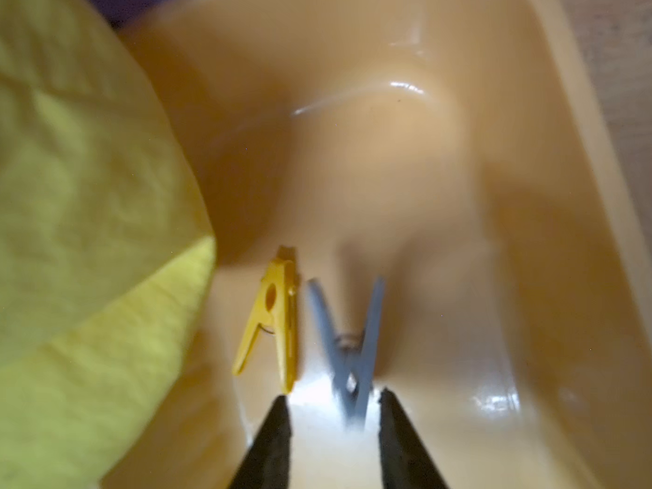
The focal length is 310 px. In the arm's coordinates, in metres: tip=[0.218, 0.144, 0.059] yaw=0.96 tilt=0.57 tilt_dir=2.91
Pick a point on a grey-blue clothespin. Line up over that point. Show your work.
Grey-blue clothespin: pixel (352, 341)
Going straight down, the gripper lands at: (348, 368)
Error right in the picture ~ 0.000 m
Error up in the picture ~ 0.007 m
Picture right, in the arm's axes = (cos(yaw), sin(yaw)) = (cos(0.96), sin(0.96)) = (0.574, 0.819)
Picture up, in the arm's axes = (-sin(yaw), cos(yaw)) = (-0.819, 0.574)
Move = error right * picture right + error up * picture up = 0.000 * (0.574, 0.819) + 0.007 * (-0.819, 0.574) = (-0.006, 0.004) m
Goal = tip + move = (0.218, 0.144) + (-0.006, 0.004) = (0.212, 0.148) m
Distance to move = sqrt((-0.006)**2 + 0.004**2) = 0.007 m
Already lined up (within 0.02 m)? 0.007 < 0.02, so yes
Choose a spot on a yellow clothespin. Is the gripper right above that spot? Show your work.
Yellow clothespin: pixel (273, 323)
Going straight down, the gripper lands at: (348, 368)
Error right in the picture ~ -0.034 m
Error up in the picture ~ 0.015 m
Picture right, in the arm's axes = (cos(yaw), sin(yaw)) = (cos(0.96), sin(0.96)) = (0.574, 0.819)
Picture up, in the arm's axes = (-sin(yaw), cos(yaw)) = (-0.819, 0.574)
Move = error right * picture right + error up * picture up = -0.034 * (0.574, 0.819) + 0.015 * (-0.819, 0.574) = (-0.032, -0.019) m
Goal = tip + move = (0.218, 0.144) + (-0.032, -0.019) = (0.186, 0.125) m
Distance to move = sqrt((-0.032)**2 + (-0.019)**2) = 0.037 m
Lined up (within 0.02 m)? 0.037 >= 0.02, so no
